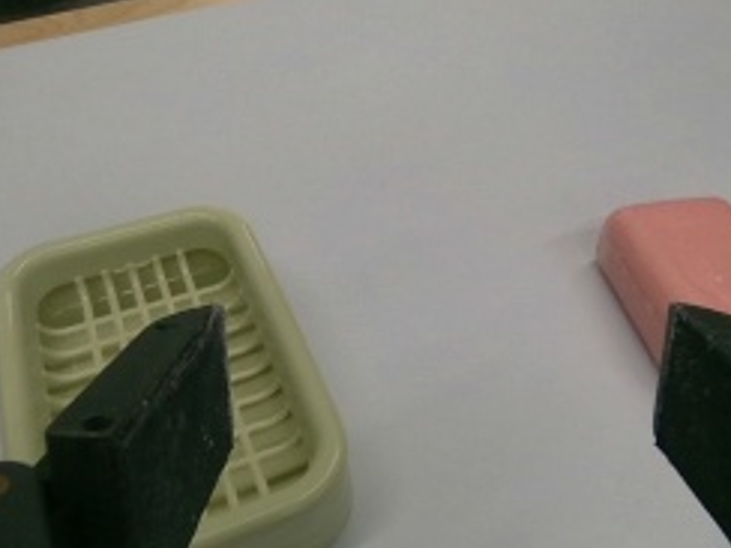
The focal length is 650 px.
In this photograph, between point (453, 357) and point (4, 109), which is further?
point (4, 109)

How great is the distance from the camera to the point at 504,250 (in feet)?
0.89

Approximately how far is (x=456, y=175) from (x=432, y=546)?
0.17m

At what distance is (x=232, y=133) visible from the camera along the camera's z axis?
1.051 ft

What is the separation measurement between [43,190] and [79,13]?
20.0 cm

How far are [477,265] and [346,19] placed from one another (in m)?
0.21

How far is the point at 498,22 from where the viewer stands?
40.5cm

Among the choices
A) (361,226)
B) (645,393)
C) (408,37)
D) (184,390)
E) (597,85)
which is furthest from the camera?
(408,37)

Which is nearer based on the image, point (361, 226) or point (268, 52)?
point (361, 226)

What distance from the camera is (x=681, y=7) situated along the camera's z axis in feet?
1.40

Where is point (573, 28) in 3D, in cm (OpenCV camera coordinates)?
(12.7, -15.0, 40.2)

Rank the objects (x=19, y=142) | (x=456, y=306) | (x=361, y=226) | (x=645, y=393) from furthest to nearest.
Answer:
(x=19, y=142), (x=361, y=226), (x=456, y=306), (x=645, y=393)

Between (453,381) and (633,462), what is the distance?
0.06 meters

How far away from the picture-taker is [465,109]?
1.114 ft

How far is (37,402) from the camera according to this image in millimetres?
184

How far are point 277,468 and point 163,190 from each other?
0.15m

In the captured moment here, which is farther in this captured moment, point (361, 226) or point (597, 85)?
point (597, 85)

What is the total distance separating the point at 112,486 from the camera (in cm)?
6.6

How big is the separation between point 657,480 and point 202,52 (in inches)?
12.36

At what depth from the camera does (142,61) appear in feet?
1.19

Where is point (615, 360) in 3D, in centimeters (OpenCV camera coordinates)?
(9.1, 3.2, 23.3)

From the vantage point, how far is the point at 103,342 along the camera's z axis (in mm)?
212

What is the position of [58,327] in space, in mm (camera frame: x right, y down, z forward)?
(-103, 18, 219)
